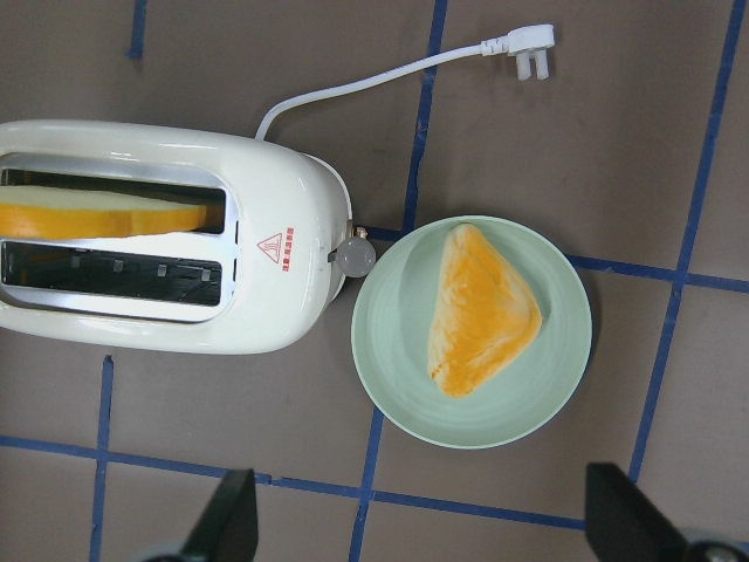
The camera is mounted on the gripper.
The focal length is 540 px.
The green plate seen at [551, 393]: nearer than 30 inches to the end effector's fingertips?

Yes.

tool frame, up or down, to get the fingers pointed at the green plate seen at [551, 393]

Down.

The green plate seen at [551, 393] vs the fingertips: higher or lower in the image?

Higher.

